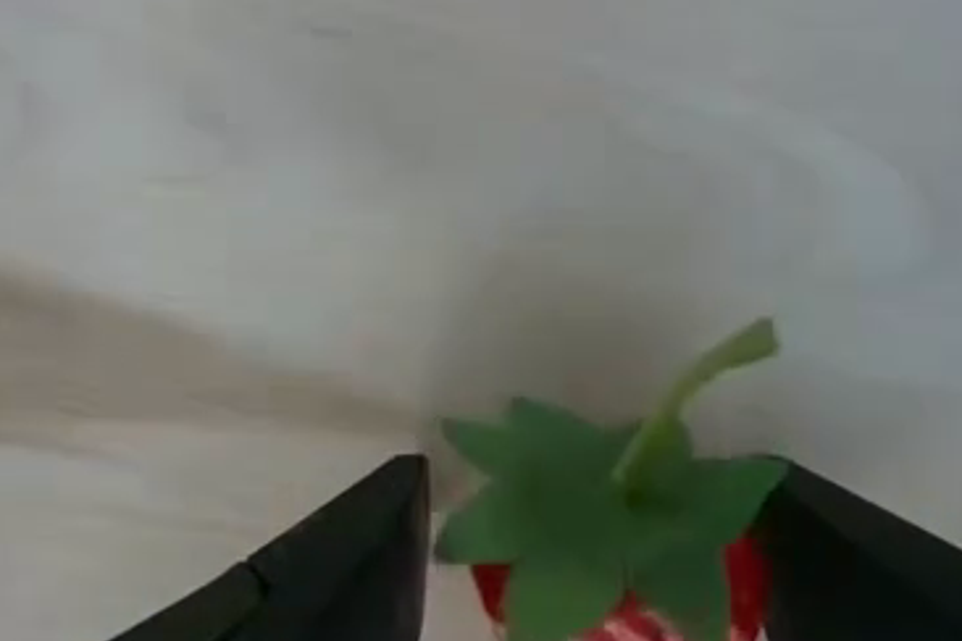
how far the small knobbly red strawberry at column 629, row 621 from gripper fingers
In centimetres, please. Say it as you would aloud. two centimetres
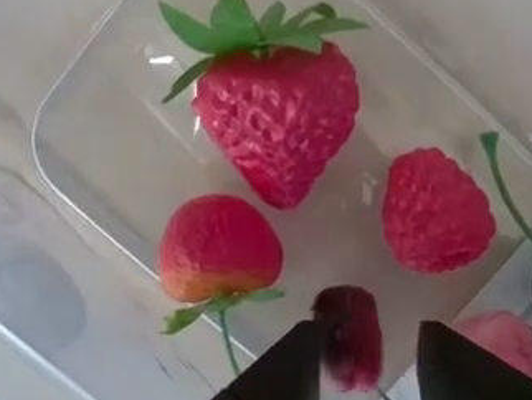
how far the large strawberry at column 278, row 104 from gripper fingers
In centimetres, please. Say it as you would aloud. five centimetres
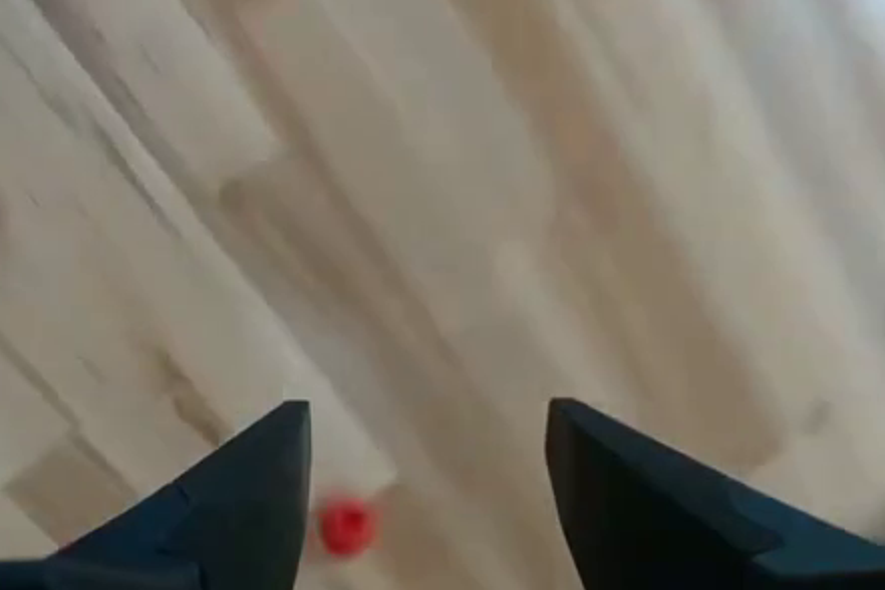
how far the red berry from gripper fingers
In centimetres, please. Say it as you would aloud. twenty-one centimetres
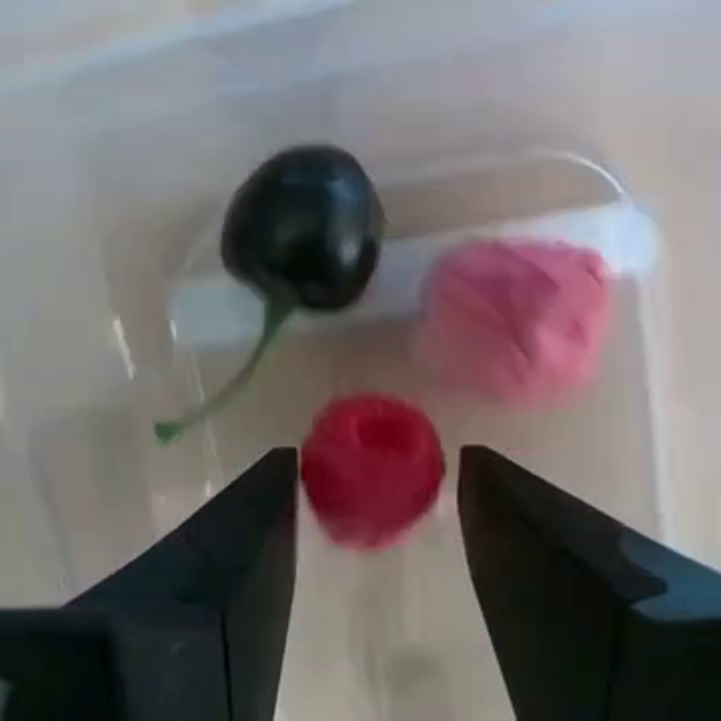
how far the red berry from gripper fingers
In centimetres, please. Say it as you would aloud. one centimetre
